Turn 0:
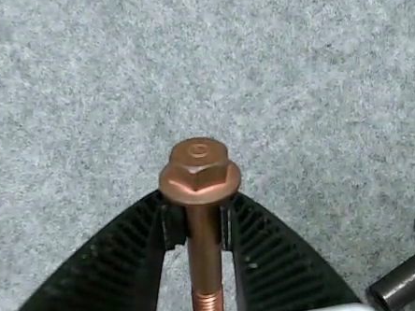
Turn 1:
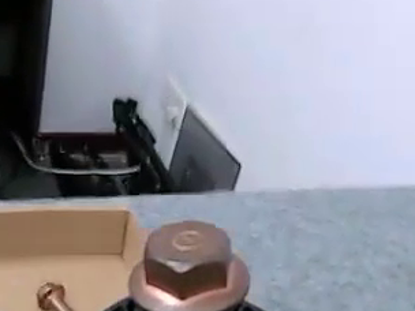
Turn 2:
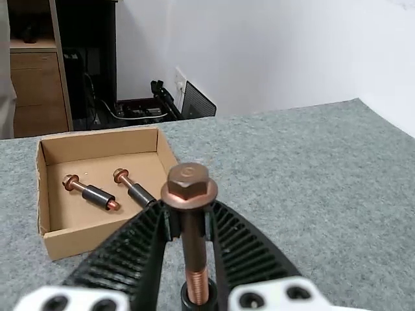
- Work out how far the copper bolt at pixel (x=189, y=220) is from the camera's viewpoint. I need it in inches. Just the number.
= 4.8
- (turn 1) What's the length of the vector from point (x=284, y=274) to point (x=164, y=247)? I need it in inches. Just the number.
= 16.1
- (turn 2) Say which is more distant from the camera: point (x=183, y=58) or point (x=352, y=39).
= point (x=183, y=58)
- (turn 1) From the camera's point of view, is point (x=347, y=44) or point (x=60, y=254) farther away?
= point (x=347, y=44)
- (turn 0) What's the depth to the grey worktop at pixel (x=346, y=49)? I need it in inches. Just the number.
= 9.4
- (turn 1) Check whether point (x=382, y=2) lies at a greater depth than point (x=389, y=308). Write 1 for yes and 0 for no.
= 1
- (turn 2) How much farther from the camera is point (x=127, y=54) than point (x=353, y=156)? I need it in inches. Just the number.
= 37.8
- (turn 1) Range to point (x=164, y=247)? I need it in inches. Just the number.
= 4.7
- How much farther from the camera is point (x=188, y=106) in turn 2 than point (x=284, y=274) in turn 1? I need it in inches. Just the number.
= 33.2
